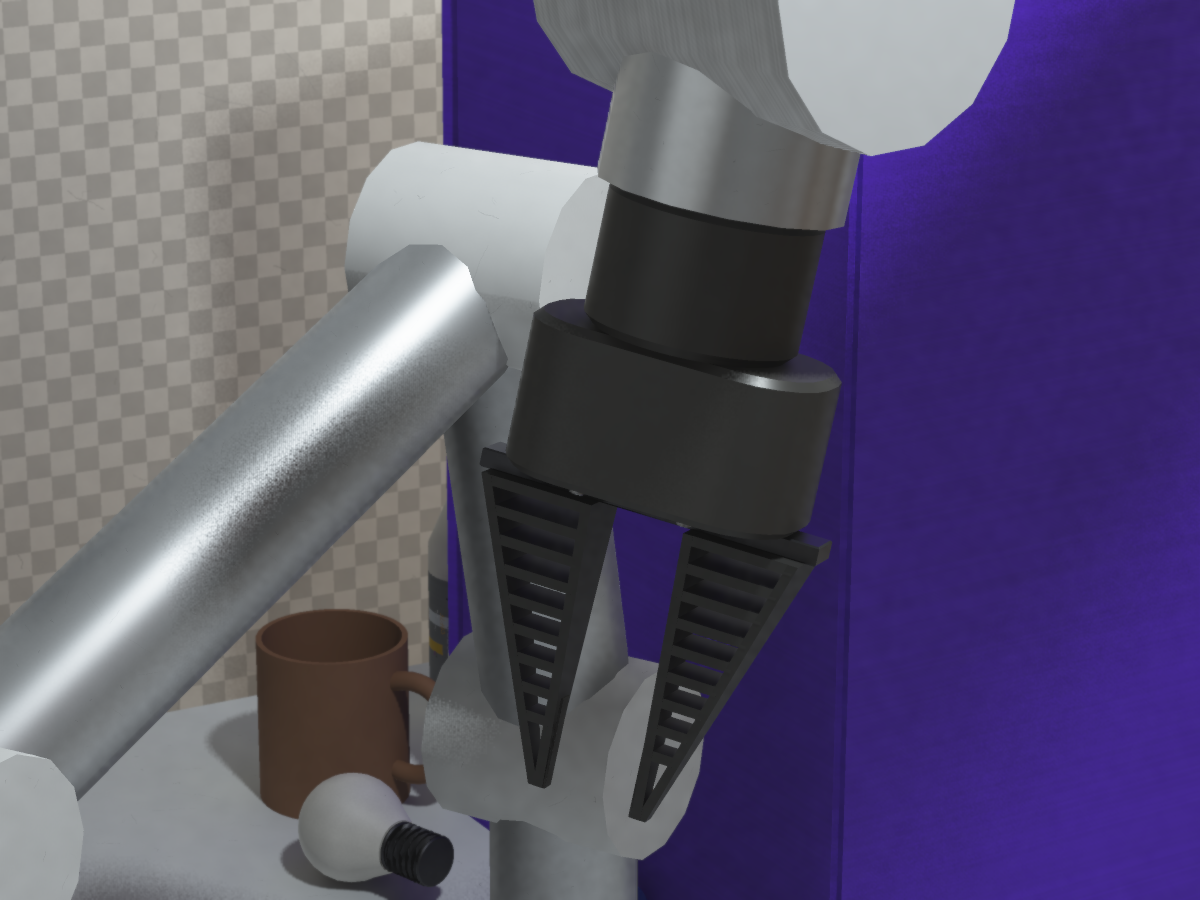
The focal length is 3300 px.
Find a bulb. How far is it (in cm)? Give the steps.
Location: (368, 834)
Endpoints: (298, 824), (434, 832)
Size in pixels = sqrt((434 - 298)**2 + (832 - 824)**2) = 136 px
Real size ~ 6.8 cm
Depth = focal length * real size / size in pixels = 3300 * 6.8 / 136 = 165.0 cm
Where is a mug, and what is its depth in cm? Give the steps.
Location: (333, 703)
Endpoints: (258, 716), (408, 711)
Size in pixels = sqrt((408 - 258)**2 + (716 - 711)**2) = 150 px
Real size ~ 7.6 cm
Depth = focal length * real size / size in pixels = 3300 * 7.6 / 150 = 167.2 cm
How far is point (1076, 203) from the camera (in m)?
1.356
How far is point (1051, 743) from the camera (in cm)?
143.3
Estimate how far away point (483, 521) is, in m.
1.205
